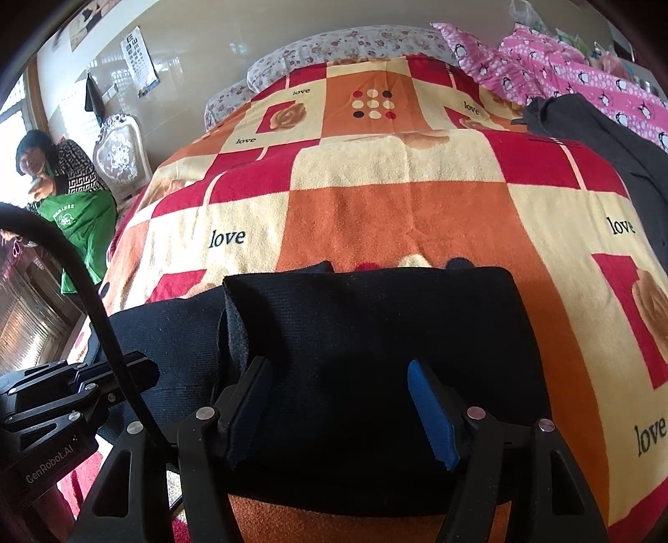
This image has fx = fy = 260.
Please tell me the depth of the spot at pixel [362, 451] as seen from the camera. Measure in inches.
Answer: about 4.1 in
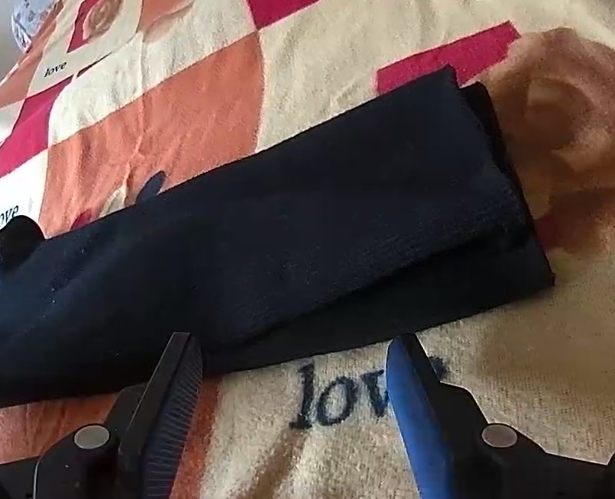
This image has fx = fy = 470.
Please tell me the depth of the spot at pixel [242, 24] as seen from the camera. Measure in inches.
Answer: about 13.6 in
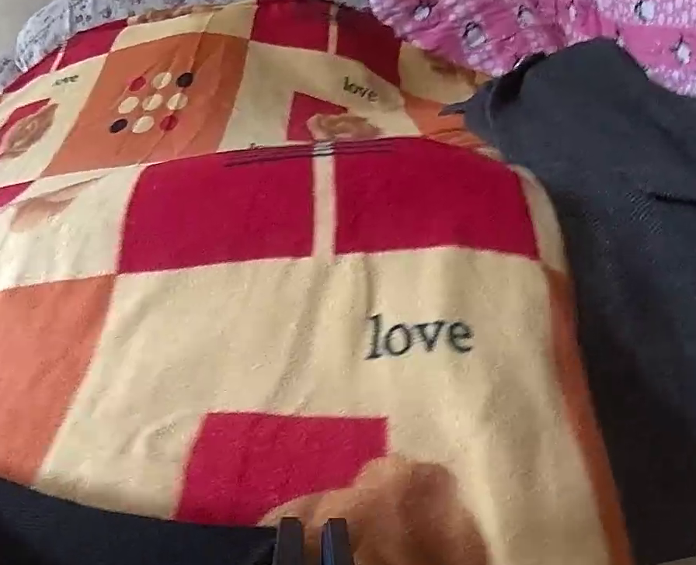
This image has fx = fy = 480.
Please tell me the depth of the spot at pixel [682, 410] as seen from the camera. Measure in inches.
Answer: about 11.8 in
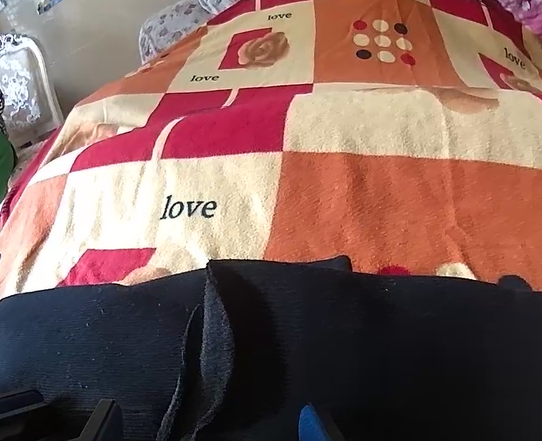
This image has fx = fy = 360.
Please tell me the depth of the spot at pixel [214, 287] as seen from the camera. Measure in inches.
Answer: about 5.3 in
